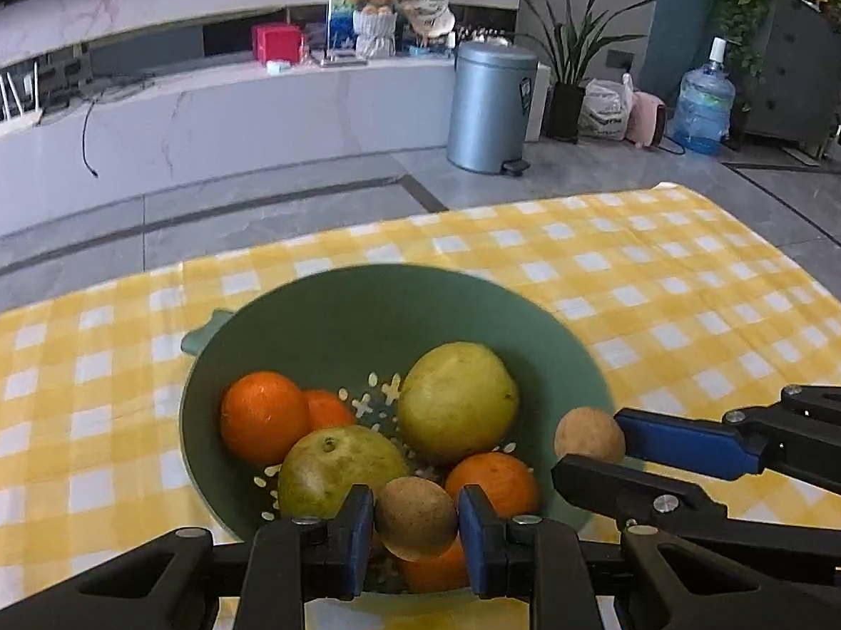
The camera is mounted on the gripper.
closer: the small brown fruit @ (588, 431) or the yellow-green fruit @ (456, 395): the small brown fruit
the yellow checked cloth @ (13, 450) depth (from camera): 27.2 cm
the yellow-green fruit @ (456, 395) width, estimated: 6.4 cm
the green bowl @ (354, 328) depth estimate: 30.8 cm
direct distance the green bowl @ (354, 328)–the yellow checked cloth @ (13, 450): 24.5 cm
